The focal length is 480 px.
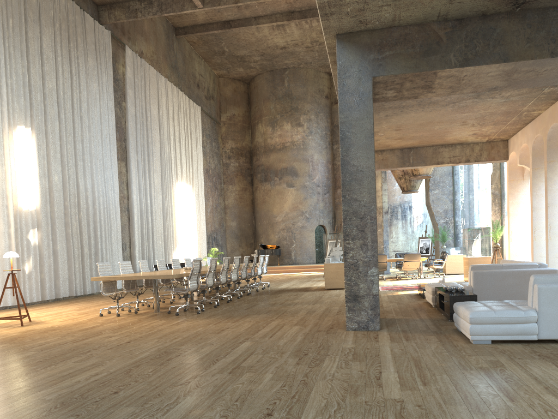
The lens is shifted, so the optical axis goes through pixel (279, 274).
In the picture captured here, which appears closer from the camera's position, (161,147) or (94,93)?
(94,93)

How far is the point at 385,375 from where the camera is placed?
403 cm

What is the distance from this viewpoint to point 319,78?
27.9 metres

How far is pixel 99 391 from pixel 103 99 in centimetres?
1399

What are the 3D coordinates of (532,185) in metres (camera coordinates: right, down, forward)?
(5.91, -2.08, 11.17)

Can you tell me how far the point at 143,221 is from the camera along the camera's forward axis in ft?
58.5

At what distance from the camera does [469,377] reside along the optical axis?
387 cm

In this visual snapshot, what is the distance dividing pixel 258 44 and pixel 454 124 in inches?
636

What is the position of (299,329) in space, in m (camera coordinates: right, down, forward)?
(0.28, 0.76, 6.64)

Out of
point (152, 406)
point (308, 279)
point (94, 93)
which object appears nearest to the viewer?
point (152, 406)

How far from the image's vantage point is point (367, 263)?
20.5 ft

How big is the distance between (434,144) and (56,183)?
1039cm

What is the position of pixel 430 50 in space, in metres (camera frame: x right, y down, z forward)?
(1.89, -2.79, 5.98)

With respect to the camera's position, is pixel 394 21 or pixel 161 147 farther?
pixel 161 147

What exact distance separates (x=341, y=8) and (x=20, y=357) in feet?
17.9

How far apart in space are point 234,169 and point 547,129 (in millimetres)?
20738

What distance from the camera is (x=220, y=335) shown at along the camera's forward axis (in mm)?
6359

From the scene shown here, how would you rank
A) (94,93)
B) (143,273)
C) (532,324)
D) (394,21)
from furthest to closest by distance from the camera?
(94,93) > (143,273) > (394,21) > (532,324)

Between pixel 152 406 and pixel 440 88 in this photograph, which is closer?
pixel 152 406

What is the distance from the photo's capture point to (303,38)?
2361 cm

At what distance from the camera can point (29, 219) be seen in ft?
39.1

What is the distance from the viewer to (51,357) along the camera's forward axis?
5.37 m

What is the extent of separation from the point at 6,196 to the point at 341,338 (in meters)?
9.39
